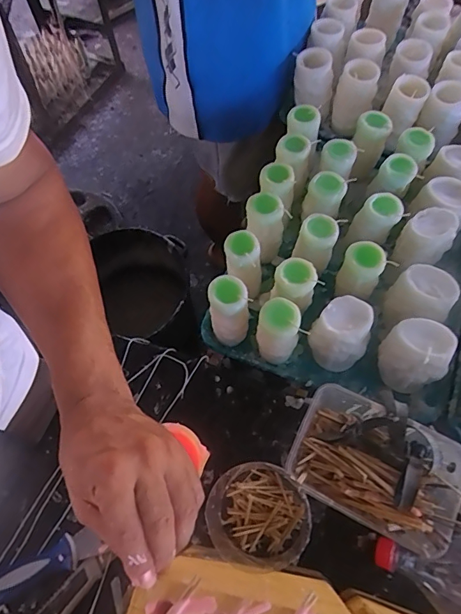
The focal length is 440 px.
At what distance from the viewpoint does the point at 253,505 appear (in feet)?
1.583

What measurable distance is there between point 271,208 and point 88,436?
42.0 cm

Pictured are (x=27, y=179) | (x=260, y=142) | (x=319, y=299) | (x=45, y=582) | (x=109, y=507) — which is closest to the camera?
(x=109, y=507)

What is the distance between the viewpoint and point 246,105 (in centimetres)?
87.2

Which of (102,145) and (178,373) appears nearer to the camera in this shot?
(178,373)

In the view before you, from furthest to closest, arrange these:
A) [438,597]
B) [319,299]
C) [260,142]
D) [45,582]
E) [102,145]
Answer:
[102,145]
[260,142]
[319,299]
[45,582]
[438,597]

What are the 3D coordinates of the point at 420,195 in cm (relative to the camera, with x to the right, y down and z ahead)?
(29.2, -17.1, 67.3)

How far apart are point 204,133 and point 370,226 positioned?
0.402 meters

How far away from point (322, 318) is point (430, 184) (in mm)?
277

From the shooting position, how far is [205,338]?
644 mm

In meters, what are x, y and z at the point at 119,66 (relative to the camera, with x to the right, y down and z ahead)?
(-0.538, -1.168, 2.125)

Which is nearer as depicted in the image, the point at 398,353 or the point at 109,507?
the point at 109,507

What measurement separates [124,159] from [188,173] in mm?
293

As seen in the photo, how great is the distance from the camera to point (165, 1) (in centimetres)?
64.7

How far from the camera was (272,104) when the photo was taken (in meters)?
0.860

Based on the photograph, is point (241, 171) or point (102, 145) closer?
point (241, 171)

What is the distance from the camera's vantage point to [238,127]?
0.901 metres

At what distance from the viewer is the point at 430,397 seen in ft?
1.920

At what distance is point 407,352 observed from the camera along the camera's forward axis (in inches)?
20.71

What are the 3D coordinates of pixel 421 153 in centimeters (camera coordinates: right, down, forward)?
(28.8, -23.1, 65.9)

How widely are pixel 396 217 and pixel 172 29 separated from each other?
44.6 centimetres

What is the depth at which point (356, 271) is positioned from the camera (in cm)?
58.2

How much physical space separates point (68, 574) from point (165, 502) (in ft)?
0.956
